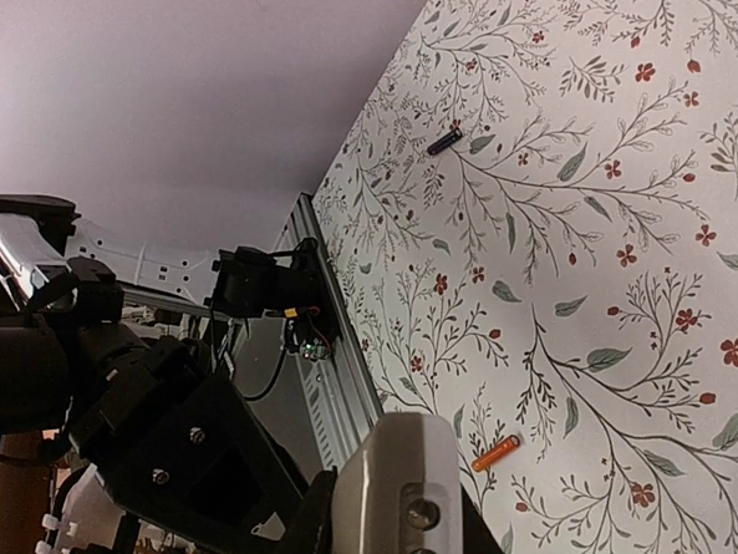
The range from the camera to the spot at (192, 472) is 13.4 centimetres.
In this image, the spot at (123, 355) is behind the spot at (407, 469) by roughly 13.7 centimetres.
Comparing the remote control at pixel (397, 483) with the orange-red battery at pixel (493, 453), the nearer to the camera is the remote control.
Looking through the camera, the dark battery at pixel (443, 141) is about 40.8 centimetres away.
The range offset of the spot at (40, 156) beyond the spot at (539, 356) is 26.5 centimetres.
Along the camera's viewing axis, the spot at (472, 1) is 42.3 centimetres out.
